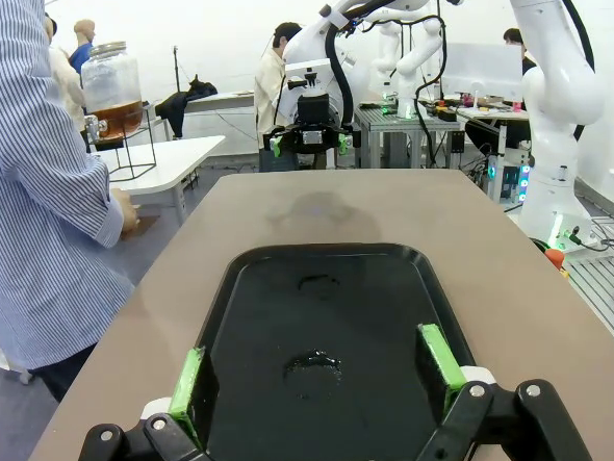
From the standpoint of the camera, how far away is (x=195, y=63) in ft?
11.343

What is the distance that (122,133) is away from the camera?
0.888 metres

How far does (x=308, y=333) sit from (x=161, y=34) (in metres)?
3.913

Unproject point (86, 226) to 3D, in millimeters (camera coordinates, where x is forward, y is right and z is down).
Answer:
(411, -273, -7)

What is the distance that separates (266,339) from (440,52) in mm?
2475

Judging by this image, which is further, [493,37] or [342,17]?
[493,37]

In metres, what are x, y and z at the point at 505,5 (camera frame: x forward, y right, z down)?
(3.083, 2.079, -2.408)

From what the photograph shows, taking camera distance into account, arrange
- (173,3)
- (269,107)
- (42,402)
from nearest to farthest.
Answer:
1. (42,402)
2. (269,107)
3. (173,3)

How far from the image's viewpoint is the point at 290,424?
0.279m

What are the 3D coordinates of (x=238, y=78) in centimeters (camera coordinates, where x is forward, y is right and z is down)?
(352.1, -68.5, -152.9)

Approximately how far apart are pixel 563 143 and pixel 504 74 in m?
1.824

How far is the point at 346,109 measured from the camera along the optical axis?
66.9 centimetres

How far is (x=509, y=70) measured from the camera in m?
2.042

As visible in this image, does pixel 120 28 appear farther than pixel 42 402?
Yes

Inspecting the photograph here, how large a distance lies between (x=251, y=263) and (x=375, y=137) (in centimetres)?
209.6

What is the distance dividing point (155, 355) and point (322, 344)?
0.174 meters

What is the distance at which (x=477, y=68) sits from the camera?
2.162m

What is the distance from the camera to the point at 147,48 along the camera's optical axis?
132.55 inches

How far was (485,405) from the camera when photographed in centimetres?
8.0

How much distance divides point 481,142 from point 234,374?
278.0 centimetres

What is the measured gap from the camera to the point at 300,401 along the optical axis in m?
0.300

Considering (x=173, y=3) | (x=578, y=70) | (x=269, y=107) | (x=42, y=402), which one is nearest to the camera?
(x=578, y=70)

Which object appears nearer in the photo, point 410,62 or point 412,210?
point 412,210
